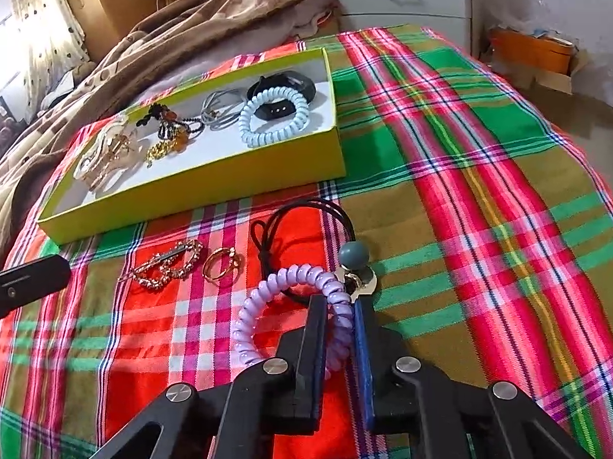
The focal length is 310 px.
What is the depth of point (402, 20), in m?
0.713
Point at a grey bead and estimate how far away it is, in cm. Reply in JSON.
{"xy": [355, 255], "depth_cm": 13.2}
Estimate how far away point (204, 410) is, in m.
0.064
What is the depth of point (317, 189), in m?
0.181
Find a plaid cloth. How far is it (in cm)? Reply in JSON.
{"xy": [513, 269], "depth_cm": 12.5}
